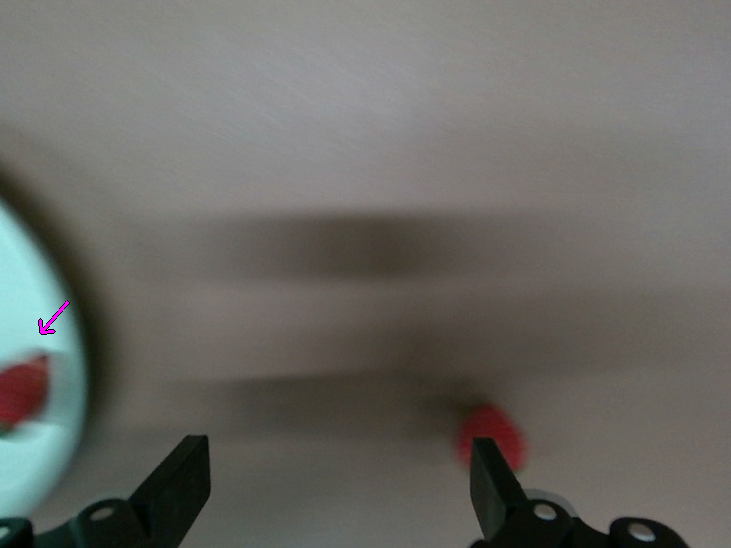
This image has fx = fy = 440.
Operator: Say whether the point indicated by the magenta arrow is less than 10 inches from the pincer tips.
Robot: Yep.
